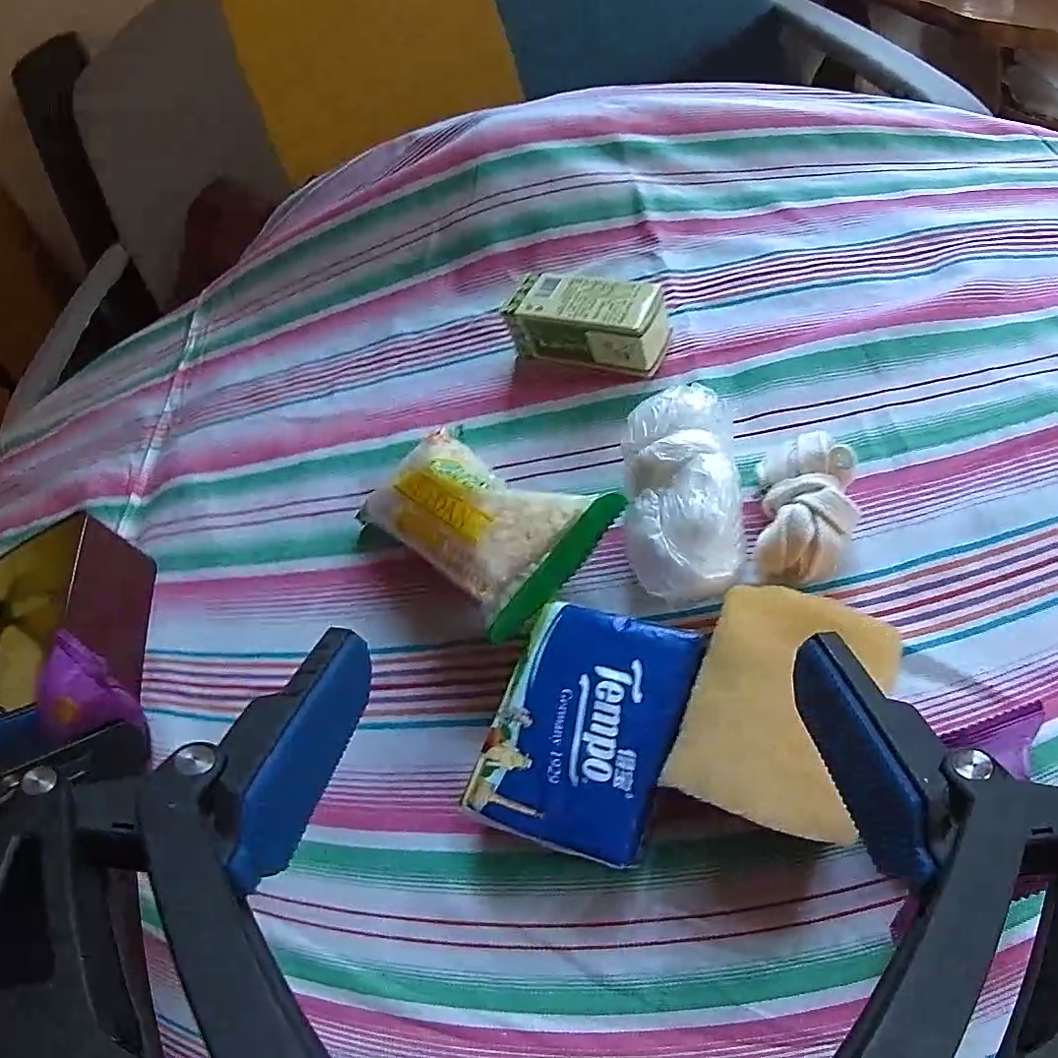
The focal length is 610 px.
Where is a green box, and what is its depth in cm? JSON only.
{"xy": [591, 327], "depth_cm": 25.7}
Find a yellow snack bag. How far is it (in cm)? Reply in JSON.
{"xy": [484, 526], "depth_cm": 19.8}
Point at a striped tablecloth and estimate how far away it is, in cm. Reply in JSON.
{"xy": [1028, 388], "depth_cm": 21.6}
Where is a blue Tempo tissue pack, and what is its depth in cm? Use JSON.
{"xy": [586, 750], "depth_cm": 15.8}
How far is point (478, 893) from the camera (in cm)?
15.9
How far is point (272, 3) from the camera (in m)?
0.591
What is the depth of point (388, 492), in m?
0.228
